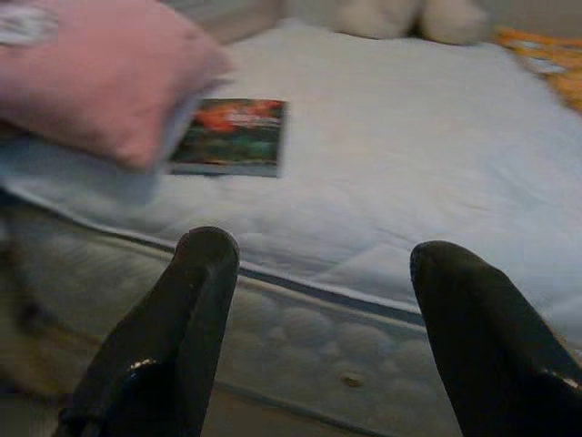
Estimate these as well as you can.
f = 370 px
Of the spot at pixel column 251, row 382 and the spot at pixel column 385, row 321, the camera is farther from the spot at pixel column 251, row 382.
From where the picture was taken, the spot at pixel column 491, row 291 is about 7.2 centimetres away.
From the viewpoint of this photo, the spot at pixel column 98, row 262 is 47.5 centimetres away.
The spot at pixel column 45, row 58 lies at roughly 39.6 centimetres from the camera.
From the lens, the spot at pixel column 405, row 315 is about 38.8 centimetres away.
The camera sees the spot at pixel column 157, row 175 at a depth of 45.4 centimetres.
